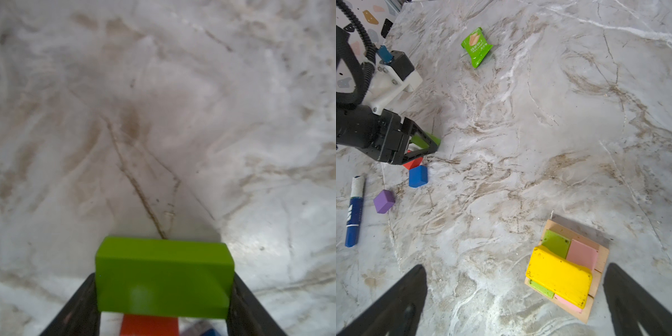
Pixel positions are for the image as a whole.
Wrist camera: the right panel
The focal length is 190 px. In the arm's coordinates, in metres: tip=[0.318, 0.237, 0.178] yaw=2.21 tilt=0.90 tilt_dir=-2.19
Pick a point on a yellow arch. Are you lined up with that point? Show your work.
Yellow arch: pixel (559, 276)
Where the gripper would land if lowered straight down: (551, 259)
Offset right in the picture ≈ 0.006 m
Offset up in the picture ≈ -0.013 m
Picture right, in the arm's axes = (cos(yaw), sin(yaw)) = (cos(2.21), sin(2.21)) = (-0.597, 0.803)
Picture up, in the arm's axes = (-sin(yaw), cos(yaw)) = (-0.803, -0.597)
Move = offset right × picture right + offset up × picture up = 0.006 × (-0.597, 0.803) + (-0.013) × (-0.803, -0.597) = (0.007, 0.013) m
New position = tip + move = (0.318, 0.237) + (0.007, 0.013) = (0.325, 0.250) m
Length of the move = √(0.007² + 0.013²) = 0.015 m
Lined up (within 0.02 m)? 0.015 < 0.02, so yes
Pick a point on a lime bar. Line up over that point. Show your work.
Lime bar: pixel (555, 243)
Where the gripper would land if lowered straight down: (551, 259)
Offset right in the picture ≈ 0.000 m
Offset up in the picture ≈ 0.015 m
Picture right, in the arm's axes = (cos(yaw), sin(yaw)) = (cos(2.21), sin(2.21)) = (-0.597, 0.803)
Picture up, in the arm's axes = (-sin(yaw), cos(yaw)) = (-0.803, -0.597)
Move = offset right × picture right + offset up × picture up = 0.000 × (-0.597, 0.803) + 0.015 × (-0.803, -0.597) = (-0.012, -0.009) m
New position = tip + move = (0.318, 0.237) + (-0.012, -0.009) = (0.306, 0.228) m
Length of the move = √((-0.012)² + (-0.009)²) = 0.015 m
Lined up already (within 0.02 m)? 0.015 < 0.02, so yes
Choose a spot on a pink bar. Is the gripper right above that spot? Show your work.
Pink bar: pixel (582, 254)
Where the gripper would land if lowered straight down: (551, 259)
Offset right in the picture ≈ 0.027 m
Offset up in the picture ≈ 0.003 m
Picture right, in the arm's axes = (cos(yaw), sin(yaw)) = (cos(2.21), sin(2.21)) = (-0.597, 0.803)
Picture up, in the arm's axes = (-sin(yaw), cos(yaw)) = (-0.803, -0.597)
Move = offset right × picture right + offset up × picture up = 0.027 × (-0.597, 0.803) + 0.003 × (-0.803, -0.597) = (-0.019, 0.020) m
New position = tip + move = (0.318, 0.237) + (-0.019, 0.020) = (0.299, 0.257) m
Length of the move = √((-0.019)² + 0.020²) = 0.028 m
Lined up (within 0.02 m)? 0.028 ≥ 0.02, so no
